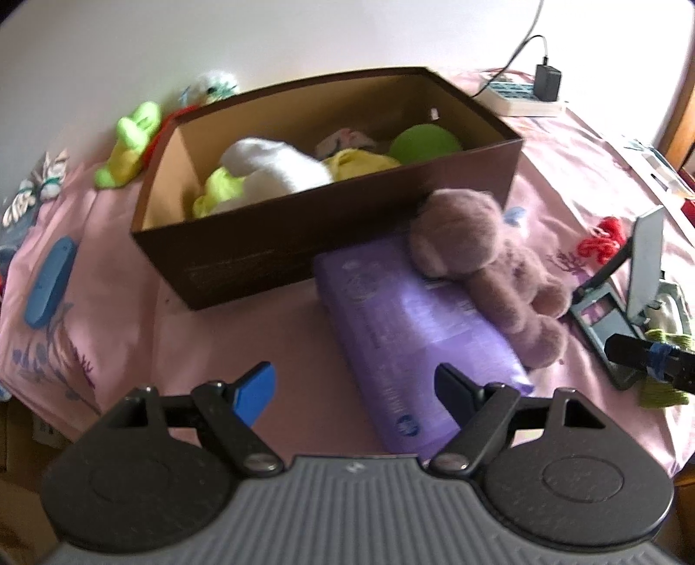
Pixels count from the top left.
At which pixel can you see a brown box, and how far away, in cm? (x=330, y=244), 23.6cm
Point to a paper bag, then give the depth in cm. I can't answer that: there isn't a paper bag in the photo.
